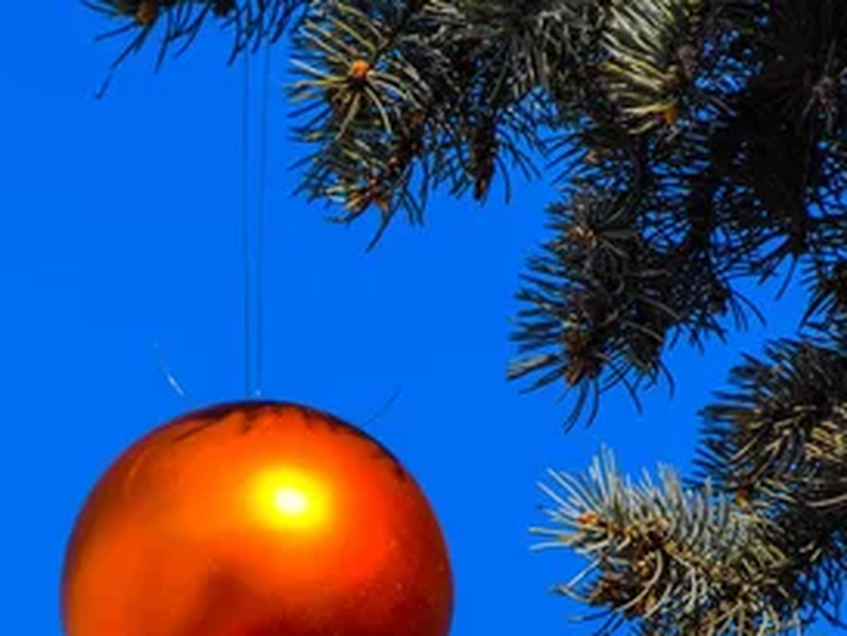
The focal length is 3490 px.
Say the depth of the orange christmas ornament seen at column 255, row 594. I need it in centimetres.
around 106.1 cm
